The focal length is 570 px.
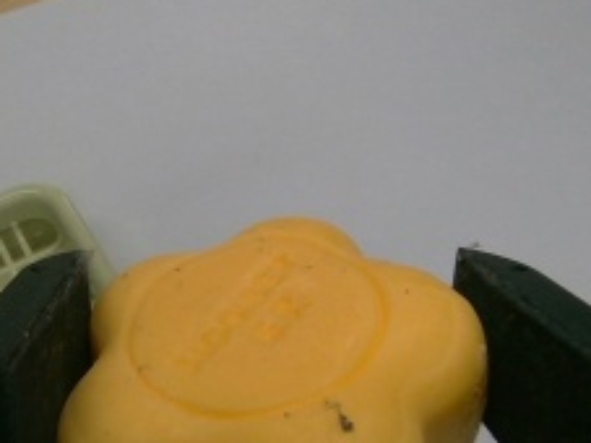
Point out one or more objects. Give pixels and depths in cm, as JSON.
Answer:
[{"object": "orange flower-shaped soap bar", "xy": [272, 384], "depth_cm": 7.0}]

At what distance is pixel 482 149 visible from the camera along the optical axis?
0.311m

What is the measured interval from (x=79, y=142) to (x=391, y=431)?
26.1cm

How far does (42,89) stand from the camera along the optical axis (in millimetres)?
307

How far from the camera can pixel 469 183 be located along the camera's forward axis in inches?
11.64

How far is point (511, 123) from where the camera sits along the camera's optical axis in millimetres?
326

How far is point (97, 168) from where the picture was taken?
0.277 meters

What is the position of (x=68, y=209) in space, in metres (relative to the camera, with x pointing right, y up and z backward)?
(-0.092, 0.005, -0.221)

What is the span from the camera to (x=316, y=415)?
6.6 cm

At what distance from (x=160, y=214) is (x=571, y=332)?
0.212 meters

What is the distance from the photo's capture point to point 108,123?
296 mm

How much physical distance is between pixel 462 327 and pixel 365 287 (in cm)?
1.4

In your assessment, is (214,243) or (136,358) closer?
(136,358)

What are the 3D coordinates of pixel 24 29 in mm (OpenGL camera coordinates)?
(-169, 120, -339)

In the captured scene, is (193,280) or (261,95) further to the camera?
(261,95)

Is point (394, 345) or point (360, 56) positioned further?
point (360, 56)

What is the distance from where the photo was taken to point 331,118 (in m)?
0.315
